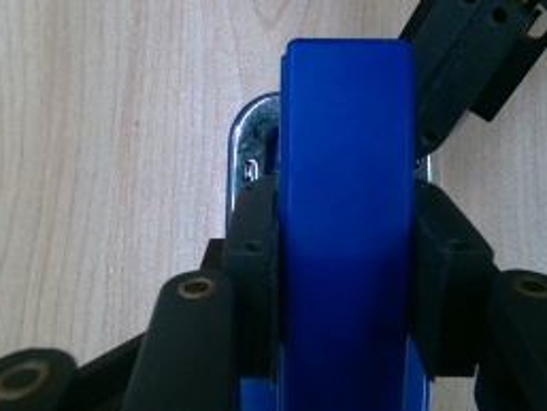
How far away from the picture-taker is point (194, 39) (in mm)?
145

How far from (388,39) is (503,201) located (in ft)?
0.26

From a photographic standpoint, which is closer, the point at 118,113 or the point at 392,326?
the point at 392,326

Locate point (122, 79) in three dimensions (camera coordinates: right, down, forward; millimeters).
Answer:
(-48, -40, 146)

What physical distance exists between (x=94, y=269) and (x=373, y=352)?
0.319 ft

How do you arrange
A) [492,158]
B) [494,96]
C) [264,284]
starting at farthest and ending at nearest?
[492,158], [494,96], [264,284]

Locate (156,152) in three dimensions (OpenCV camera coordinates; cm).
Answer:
(-3.6, -1.6, 14.3)

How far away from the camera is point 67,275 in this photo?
14.2 centimetres

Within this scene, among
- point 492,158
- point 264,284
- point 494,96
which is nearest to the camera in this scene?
point 264,284

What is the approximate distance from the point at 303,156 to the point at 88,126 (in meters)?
0.10

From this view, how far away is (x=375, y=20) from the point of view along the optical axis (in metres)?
0.14

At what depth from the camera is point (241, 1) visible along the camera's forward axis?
0.474 feet

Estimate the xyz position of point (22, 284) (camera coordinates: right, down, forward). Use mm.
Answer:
(-76, 24, 143)

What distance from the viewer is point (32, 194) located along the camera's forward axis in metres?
0.14

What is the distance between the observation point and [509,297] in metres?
0.06

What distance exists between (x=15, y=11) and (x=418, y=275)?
0.15 m

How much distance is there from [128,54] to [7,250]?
71mm

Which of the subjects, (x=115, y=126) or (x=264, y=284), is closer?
(x=264, y=284)

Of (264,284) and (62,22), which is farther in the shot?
(62,22)

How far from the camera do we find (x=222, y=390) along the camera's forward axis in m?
0.05

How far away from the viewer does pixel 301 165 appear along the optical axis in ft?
0.24

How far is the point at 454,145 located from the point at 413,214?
7.3 centimetres

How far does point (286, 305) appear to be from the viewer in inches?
2.92
